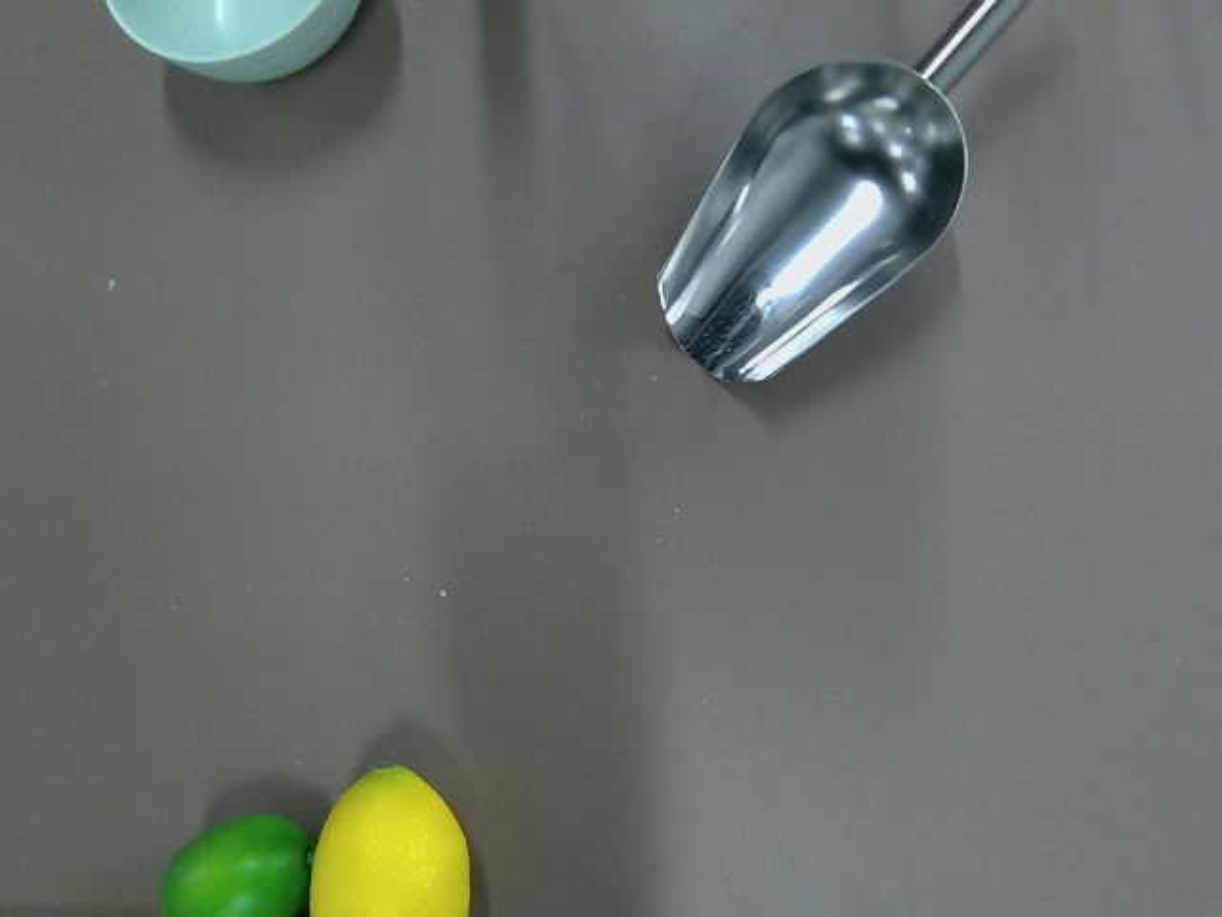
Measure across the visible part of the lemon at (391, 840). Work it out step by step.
Physical size ~ 6.0 cm
Endpoints: (319, 840), (464, 840)
Size in the image = 464 - 319 = 145 px
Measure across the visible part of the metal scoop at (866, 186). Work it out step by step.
Physical size ~ 9.7 cm
Endpoints: (774, 94), (929, 249)
Size in the image = sqrt((929 - 774)**2 + (249 - 94)**2) = 219 px
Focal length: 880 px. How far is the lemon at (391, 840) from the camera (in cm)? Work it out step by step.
Distance = focal length * physical size / size in the image = 880 * 6.0 / 145 = 36.4 cm
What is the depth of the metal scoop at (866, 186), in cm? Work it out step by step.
Distance = focal length * physical size / size in the image = 880 * 9.7 / 219 = 39.0 cm
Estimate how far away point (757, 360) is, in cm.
40.1
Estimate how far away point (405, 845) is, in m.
0.36
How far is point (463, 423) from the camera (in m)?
0.43
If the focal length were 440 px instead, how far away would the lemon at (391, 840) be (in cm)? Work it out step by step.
Distance = focal length * physical size / size in the image = 440 * 6.0 / 145 = 18.2 cm
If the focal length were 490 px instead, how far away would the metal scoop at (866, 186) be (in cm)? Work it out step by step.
Distance = focal length * physical size / size in the image = 490 * 9.7 / 219 = 21.7 cm
